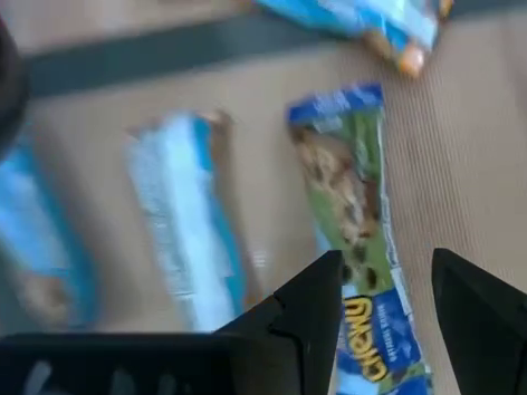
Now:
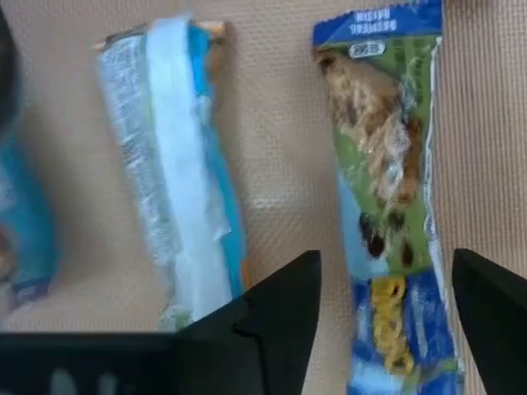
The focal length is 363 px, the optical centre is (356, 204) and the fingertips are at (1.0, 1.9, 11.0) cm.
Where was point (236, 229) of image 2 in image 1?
[238, 274]
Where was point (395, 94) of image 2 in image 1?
[351, 156]
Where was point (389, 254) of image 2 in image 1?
[356, 280]
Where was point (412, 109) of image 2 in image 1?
[366, 166]
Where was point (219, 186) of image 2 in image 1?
[222, 240]
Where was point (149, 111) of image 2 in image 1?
[166, 183]
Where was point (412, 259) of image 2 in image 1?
[376, 282]
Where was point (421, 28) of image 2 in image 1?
[368, 105]
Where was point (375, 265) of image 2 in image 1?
[346, 289]
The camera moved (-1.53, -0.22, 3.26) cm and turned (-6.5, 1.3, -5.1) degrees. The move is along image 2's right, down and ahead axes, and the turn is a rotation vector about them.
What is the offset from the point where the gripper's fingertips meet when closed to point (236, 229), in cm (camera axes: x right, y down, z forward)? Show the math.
Match in image 1: (238, 274)
Lens distortion: small, but there's too little parallax to triangulate reliably
Depth by eye ≈ 12.0 cm
Right of the camera = (x − centre x) × depth ÷ focal length = (236 − 356) × 12.0 ÷ 363 = -4.0 cm
Down from the camera = (y − centre y) × depth ÷ focal length = (229 − 204) × 12.0 ÷ 363 = 0.8 cm
Offset = (right, down, depth) − fingertips = (-4.0, 0.8, 12.0) − (1.0, 1.9, 11.0) = (-5.0, -1.1, 1.0) cm
Would closing now pinch that exact spot? no
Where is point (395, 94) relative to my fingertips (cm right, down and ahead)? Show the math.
Match in image 1: (351, 156)
Lens distortion: small
Corrected for the turn = (351, 156) rotated by (6.5, -1.3, 5.1) degrees = (349, 113)
Disparity in x = 349 − 395 = -46 px
Pixels from centre = 349 − 356 = -7 px
Depth = (focal length × move right − pixels from centre × move ahead) ÷ disparity = (363 × (-1.53) − (-7) × 3.26) ÷ (-46) = (-555.39 − (-22.82)) ÷ (-46) = -532.57 ÷ (-46) = 11.6 cm
Right of the camera = (x − centre x) × depth ÷ focal length = (395 − 356) × 11.6 ÷ 363 = 1.2 cm
Down from the camera = (y − centre y) × depth ÷ focal length = (94 − 204) × 11.6 ÷ 363 = -3.5 cm
Offset = (right, down, depth) − fingertips = (1.2, -3.5, 11.6) − (1.0, 1.9, 11.0) = (0.2, -5.4, 0.6) cm
Would closing now pinch that exact spot? no
